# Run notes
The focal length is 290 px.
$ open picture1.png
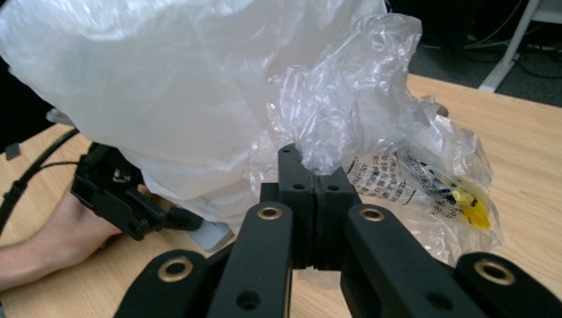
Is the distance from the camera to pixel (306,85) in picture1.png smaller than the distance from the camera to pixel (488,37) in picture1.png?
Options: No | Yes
Yes
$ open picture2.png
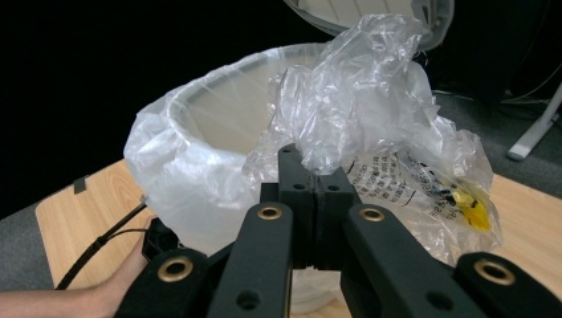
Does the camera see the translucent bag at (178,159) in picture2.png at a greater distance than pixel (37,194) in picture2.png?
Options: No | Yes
No
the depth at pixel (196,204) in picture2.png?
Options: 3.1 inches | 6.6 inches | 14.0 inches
6.6 inches
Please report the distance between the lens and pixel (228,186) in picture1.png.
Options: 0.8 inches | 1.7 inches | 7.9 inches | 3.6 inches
7.9 inches
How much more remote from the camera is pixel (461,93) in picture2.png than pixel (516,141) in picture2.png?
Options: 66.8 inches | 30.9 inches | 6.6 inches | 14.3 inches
14.3 inches
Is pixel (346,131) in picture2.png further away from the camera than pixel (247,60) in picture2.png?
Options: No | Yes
No
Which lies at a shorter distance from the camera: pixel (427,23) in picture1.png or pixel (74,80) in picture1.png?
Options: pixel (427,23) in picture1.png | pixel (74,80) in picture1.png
pixel (74,80) in picture1.png
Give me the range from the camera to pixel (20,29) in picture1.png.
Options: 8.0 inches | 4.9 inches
4.9 inches
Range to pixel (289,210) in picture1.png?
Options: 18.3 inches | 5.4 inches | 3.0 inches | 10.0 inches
3.0 inches
